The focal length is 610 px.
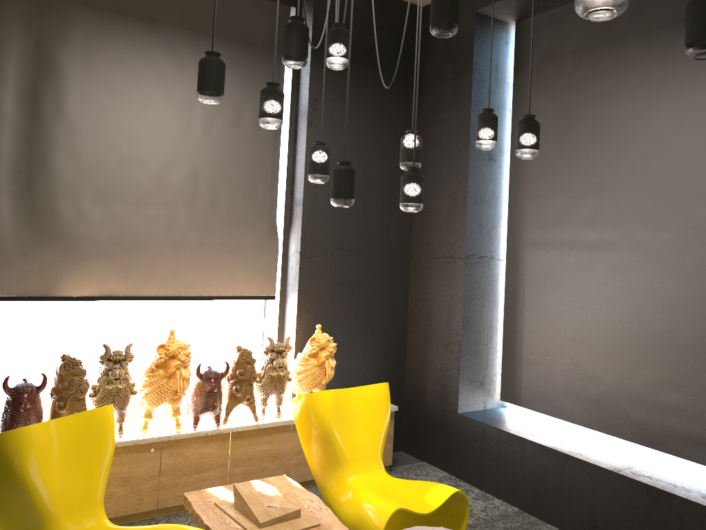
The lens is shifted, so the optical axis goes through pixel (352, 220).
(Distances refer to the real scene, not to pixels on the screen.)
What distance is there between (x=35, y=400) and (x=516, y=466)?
3.12m

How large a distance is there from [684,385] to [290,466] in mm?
2634

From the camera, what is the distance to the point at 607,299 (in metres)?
4.23

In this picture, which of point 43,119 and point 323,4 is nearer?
point 43,119

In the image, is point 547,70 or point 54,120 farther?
point 547,70

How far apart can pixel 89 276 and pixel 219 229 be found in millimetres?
976

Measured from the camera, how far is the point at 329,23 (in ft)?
16.2

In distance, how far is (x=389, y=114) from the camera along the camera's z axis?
5.28 metres

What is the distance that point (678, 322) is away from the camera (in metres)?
3.80

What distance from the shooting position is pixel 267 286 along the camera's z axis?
16.0 ft

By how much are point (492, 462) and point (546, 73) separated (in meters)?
2.98

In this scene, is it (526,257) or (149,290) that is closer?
(149,290)

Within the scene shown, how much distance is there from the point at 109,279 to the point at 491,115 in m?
2.77

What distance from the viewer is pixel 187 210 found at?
453 centimetres

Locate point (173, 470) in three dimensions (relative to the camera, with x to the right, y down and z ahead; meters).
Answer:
(-1.13, 1.57, 3.84)

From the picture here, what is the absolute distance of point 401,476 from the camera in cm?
471

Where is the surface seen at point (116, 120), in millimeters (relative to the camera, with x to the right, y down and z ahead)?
(-1647, -699, 4252)

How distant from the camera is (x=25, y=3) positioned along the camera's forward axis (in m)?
3.96

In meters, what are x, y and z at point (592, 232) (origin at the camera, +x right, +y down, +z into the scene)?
(1.71, 0.09, 4.36)

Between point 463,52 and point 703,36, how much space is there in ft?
10.1

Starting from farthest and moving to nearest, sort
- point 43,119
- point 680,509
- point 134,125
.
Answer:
point 134,125 → point 43,119 → point 680,509

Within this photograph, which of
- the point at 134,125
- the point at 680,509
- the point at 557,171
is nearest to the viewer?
the point at 680,509

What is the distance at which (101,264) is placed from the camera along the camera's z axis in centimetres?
418
